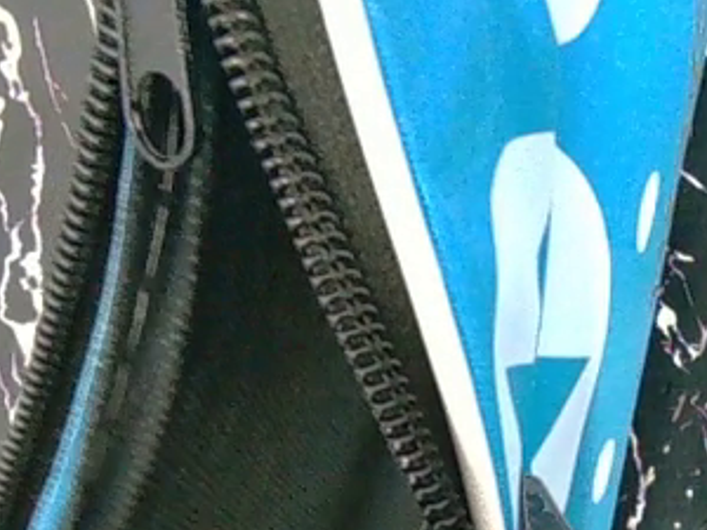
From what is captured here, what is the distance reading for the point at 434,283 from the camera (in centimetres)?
10.6

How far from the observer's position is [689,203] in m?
0.268

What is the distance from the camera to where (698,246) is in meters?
0.265

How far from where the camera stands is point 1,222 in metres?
0.415

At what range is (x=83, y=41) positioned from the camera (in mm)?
397

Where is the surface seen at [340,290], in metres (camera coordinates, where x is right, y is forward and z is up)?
(-0.001, 0.103, -0.003)

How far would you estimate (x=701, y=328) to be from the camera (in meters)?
0.263

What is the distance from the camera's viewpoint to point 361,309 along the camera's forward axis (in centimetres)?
10.4

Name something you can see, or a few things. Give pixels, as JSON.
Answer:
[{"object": "blue fabric", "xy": [552, 116]}, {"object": "zipper", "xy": [319, 257]}]

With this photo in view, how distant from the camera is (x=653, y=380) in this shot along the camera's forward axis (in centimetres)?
26.9

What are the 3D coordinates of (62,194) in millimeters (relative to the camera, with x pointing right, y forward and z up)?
(-114, 398, 27)
